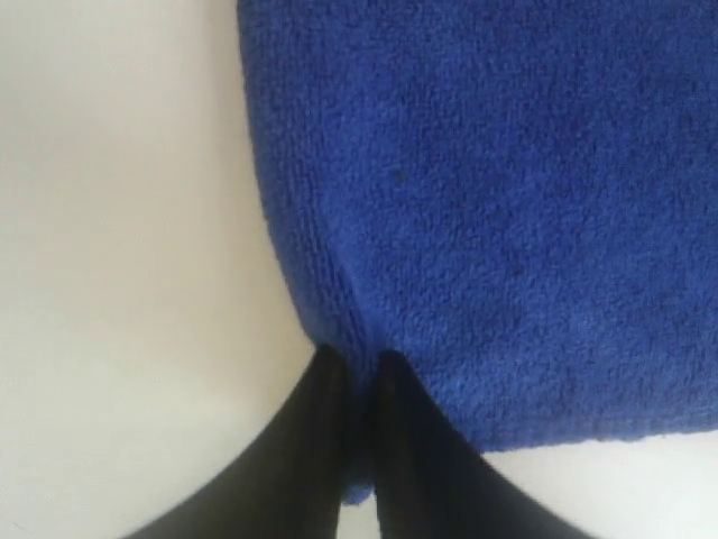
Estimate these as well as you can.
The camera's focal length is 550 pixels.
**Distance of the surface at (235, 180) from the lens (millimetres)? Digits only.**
120

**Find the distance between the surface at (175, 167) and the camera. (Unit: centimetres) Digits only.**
11.8

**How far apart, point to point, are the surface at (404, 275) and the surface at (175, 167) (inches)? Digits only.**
2.1

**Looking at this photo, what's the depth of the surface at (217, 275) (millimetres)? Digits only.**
122

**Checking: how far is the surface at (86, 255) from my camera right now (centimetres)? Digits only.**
11.8

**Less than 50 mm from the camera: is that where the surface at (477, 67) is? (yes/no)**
No.

